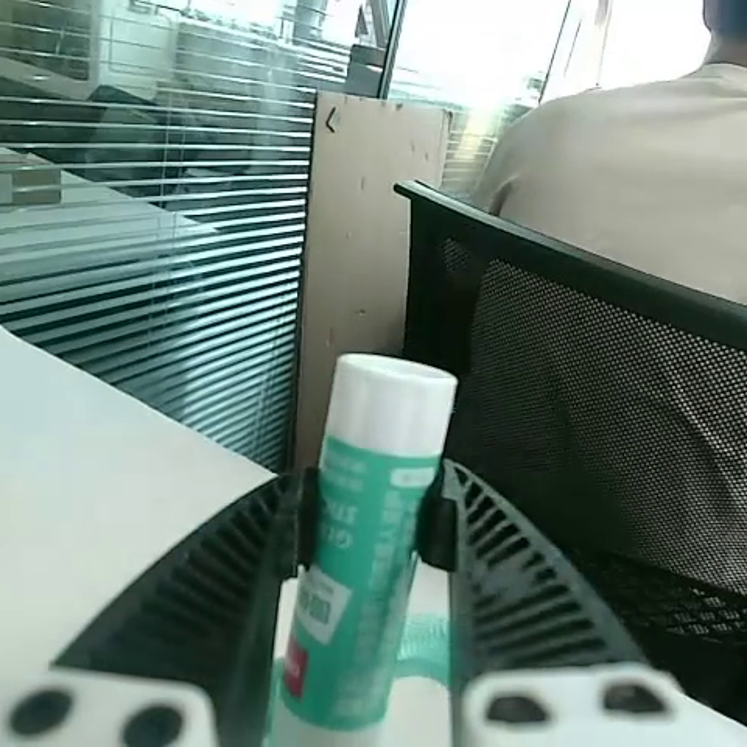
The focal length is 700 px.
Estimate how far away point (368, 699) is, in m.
0.14
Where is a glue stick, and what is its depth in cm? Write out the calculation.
Location: (391, 405)
Edges: (315, 549), (412, 567)
Size in the image = √((412 - 315)² + (567 - 549)²) = 99 px
Physical size ≈ 1.9 cm
Depth = focal length × physical size / size in the image = 700 × 1.9 / 99 = 13.4 cm
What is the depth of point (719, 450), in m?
0.57
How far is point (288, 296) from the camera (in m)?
1.23
